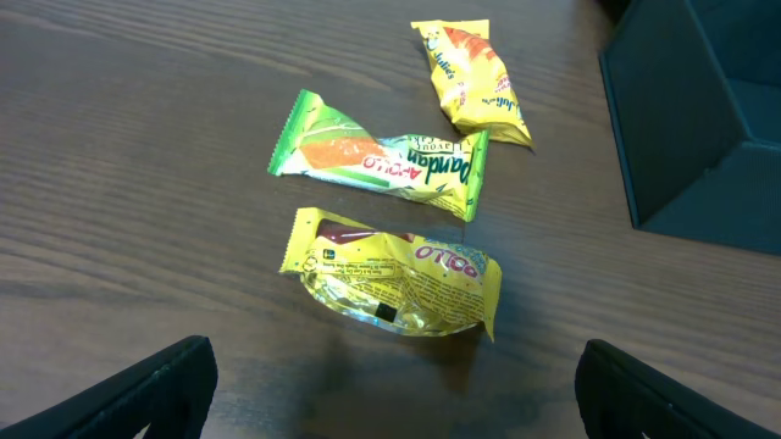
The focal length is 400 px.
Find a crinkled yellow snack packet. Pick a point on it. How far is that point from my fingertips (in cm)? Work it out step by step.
Where the fingertips would meet: pixel (389, 360), depth ≈ 9.5 cm
Crinkled yellow snack packet: pixel (408, 282), depth ≈ 18.5 cm
Ahead = object depth − fingertip depth = 18.5 − 9.5 = 9.0 cm
Right of the fingertips ≈ 0.8 cm
Down from the fingertips ≈ -0.5 cm
Distance = √(ahead² + right² + down²) = √(9.0² + 0.8² + (-0.5)²) = 9.0 cm
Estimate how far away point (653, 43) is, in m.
0.262
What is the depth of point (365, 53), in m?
0.309
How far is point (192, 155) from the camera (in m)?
0.240
